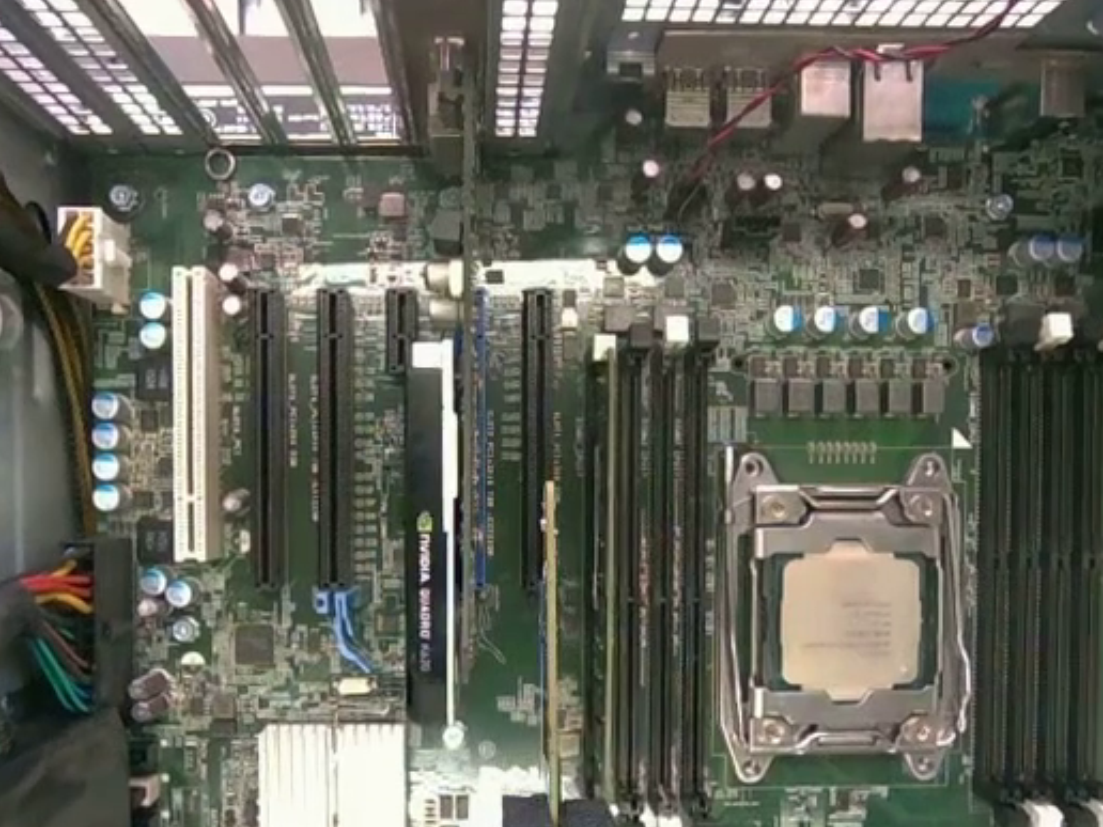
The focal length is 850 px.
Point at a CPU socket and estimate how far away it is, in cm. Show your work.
Pixel: (845, 625)
Edges: (843, 486), (843, 753)
Span in the image = 753 - 486 = 267 px
Actual span ~ 8.3 cm
Depth = focal length * actual span / span in the image = 850 * 8.3 / 267 = 26.4 cm
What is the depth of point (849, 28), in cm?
22.2
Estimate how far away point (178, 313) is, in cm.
24.2
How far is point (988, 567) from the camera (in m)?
0.26
